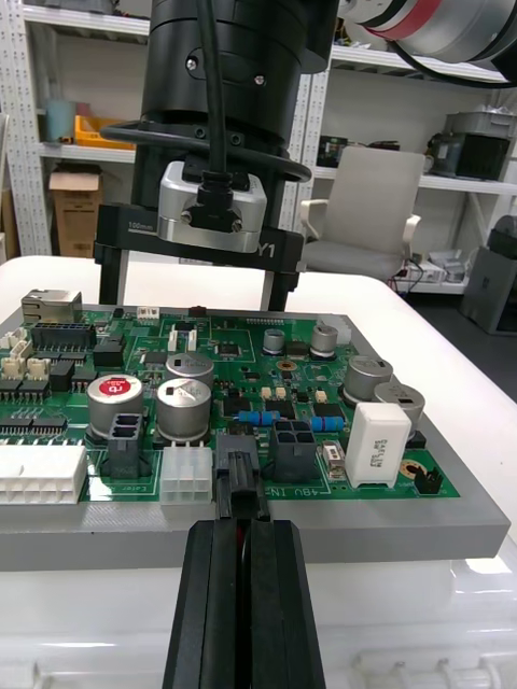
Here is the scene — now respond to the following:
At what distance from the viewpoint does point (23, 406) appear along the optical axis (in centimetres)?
15.3

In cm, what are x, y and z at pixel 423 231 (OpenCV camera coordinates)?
(116.0, -76.3, 288.8)

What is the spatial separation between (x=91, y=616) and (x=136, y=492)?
4.3 cm

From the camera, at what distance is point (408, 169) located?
1962mm

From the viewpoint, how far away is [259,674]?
68 millimetres

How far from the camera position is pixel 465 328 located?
247.3 cm

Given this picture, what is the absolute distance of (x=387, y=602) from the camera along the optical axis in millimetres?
133

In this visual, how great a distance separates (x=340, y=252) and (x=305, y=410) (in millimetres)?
1909

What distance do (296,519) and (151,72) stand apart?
0.754ft

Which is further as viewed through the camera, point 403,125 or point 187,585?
point 403,125

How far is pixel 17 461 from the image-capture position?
11.3cm

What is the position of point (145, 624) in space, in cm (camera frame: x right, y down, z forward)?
(-3.3, 8.6, 12.7)

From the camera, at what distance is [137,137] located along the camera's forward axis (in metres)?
0.207

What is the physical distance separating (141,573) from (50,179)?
2.517 m

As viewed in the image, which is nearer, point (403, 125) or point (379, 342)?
point (379, 342)

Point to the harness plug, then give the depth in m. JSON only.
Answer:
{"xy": [240, 483], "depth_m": 0.109}

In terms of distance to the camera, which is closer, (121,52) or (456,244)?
(121,52)

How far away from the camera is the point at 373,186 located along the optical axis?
197.8cm
